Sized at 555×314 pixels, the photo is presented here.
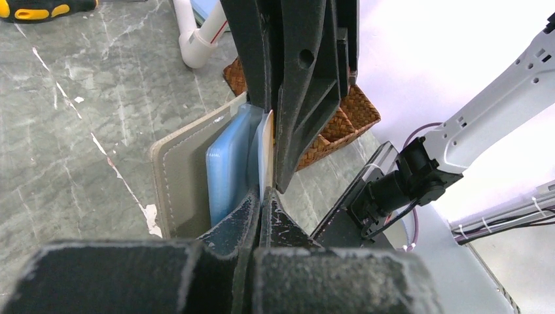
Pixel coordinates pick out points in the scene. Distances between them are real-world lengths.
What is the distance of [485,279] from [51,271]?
926 millimetres

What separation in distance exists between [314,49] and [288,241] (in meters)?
0.10

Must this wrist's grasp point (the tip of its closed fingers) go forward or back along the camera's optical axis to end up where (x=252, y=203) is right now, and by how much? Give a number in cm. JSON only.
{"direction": "back", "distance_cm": 3.6}

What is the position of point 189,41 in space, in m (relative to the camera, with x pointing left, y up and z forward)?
(0.112, 0.150, 0.360)

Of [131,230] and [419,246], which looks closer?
[131,230]

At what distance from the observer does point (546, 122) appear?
57.7 centimetres

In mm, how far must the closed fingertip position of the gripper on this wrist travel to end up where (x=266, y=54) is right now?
73

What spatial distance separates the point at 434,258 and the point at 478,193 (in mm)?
238

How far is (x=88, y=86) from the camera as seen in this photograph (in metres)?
0.28

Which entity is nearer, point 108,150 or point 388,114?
point 108,150

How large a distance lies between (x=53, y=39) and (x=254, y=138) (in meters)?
0.27

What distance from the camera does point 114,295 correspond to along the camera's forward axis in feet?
0.10

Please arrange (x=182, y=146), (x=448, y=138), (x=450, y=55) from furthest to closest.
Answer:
(x=450, y=55) → (x=448, y=138) → (x=182, y=146)

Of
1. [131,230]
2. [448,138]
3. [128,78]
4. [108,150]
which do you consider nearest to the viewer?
[131,230]

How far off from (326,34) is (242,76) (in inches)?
10.43

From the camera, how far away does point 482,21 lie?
1.900 feet

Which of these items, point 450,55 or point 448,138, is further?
point 450,55

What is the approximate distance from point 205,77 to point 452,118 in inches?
13.99

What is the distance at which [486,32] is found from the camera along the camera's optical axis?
1.906ft

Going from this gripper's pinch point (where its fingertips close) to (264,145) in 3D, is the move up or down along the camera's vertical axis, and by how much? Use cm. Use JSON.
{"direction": "up", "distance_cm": 2.4}

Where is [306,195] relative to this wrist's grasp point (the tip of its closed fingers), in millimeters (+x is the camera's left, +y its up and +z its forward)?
(-49, -36, 260)

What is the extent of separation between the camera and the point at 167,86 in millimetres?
343

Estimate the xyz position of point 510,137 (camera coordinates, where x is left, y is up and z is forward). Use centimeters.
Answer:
(-51.6, 4.8, 61.7)

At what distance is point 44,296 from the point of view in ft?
0.10

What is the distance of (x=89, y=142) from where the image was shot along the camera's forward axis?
9.76 inches

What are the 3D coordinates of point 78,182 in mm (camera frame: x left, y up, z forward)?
(160, -19, 226)

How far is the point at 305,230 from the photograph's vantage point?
0.37 m
